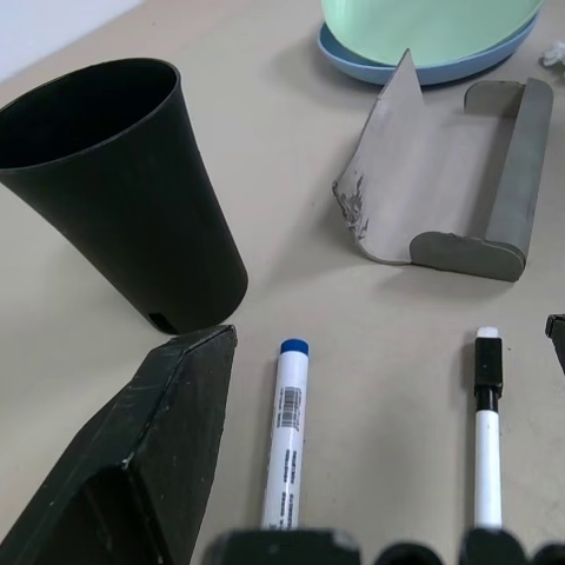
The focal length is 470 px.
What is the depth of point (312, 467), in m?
0.182
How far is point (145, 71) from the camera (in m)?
0.187
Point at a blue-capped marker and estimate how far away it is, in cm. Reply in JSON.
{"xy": [286, 425], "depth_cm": 17.8}
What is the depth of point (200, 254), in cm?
20.4
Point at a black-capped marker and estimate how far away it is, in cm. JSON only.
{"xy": [484, 425], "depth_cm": 17.3}
